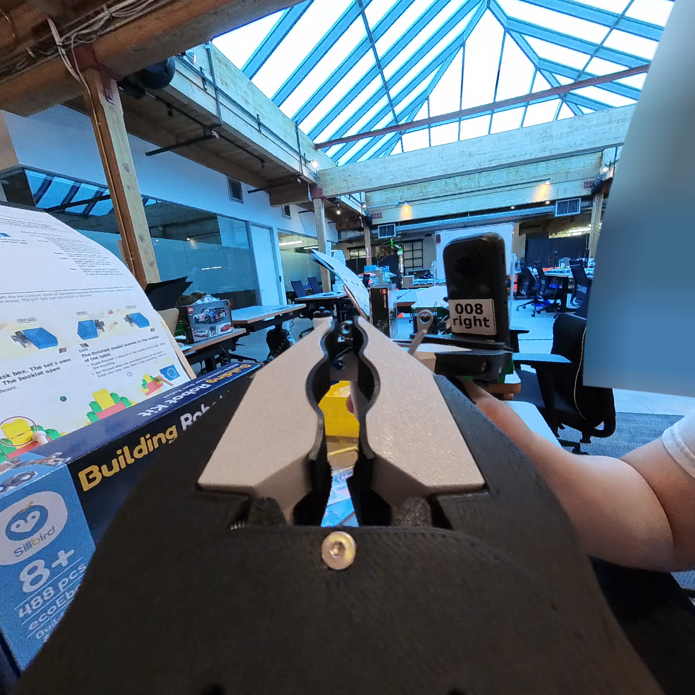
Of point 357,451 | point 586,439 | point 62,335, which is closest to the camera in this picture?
point 62,335

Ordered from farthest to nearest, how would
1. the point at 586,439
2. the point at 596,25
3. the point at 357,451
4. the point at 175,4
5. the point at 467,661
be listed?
the point at 596,25
the point at 175,4
the point at 586,439
the point at 357,451
the point at 467,661

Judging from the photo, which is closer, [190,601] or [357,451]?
[190,601]

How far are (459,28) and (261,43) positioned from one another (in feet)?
10.760

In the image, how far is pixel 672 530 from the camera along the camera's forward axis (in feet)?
0.878

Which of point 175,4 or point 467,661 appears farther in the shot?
point 175,4

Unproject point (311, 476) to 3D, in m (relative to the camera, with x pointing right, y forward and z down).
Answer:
(-0.009, 0.072, 0.032)

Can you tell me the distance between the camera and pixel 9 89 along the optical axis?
2678 mm

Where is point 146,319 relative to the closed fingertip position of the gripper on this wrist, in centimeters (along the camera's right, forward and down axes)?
(-32.6, 32.2, -3.1)

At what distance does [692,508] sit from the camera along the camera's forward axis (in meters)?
0.259

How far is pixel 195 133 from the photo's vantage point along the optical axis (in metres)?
4.548

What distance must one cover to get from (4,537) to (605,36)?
782.3 centimetres

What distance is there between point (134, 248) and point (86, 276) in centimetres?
297.5

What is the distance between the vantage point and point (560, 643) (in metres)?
0.040

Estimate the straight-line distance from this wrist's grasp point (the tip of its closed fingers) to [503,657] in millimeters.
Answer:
128

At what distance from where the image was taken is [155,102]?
3729 millimetres

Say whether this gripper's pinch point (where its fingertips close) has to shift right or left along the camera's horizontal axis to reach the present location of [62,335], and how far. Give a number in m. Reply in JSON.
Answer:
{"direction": "left", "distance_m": 0.350}

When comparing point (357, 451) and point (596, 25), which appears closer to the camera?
point (357, 451)

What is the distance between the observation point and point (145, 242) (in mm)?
2828

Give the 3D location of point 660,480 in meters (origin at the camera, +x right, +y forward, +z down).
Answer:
(0.303, 0.282, 0.129)

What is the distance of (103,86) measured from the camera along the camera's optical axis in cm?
247.0

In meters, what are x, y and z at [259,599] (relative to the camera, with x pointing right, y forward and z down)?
(-0.013, 0.045, 0.039)

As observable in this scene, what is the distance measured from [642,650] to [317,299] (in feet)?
15.590

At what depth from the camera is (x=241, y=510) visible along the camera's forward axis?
0.198 feet

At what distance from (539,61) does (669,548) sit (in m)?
7.560

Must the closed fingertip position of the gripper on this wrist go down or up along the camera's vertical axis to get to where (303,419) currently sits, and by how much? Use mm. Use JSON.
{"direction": "down", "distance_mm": 34}

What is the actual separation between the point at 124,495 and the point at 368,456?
310 mm
